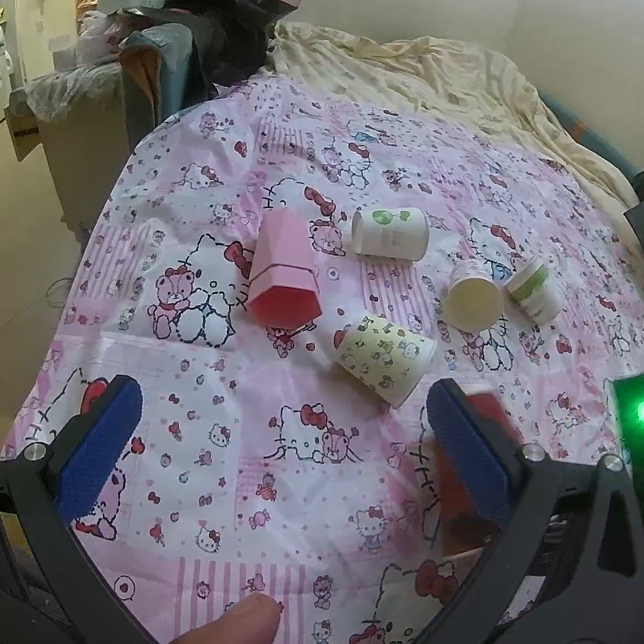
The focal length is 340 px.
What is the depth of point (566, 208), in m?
0.616
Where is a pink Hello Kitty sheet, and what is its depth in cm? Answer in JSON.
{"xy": [267, 474], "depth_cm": 21.9}
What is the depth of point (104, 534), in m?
0.152
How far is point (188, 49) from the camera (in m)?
0.475
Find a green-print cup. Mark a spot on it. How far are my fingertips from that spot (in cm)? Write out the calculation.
Where the fingertips would meet: pixel (282, 371), depth ≈ 13.1 cm
Green-print cup: pixel (380, 232), depth ≈ 36.9 cm
Forward = object depth - fingertip depth = 36.9 - 13.1 = 23.8 cm
Right of the fingertips ≈ 11.0 cm
Down from the fingertips ≈ -9.2 cm
Distance = sqrt(forward^2 + right^2 + down^2) = sqrt(23.8^2 + 11.0^2 + (-9.2)^2) = 27.8 cm
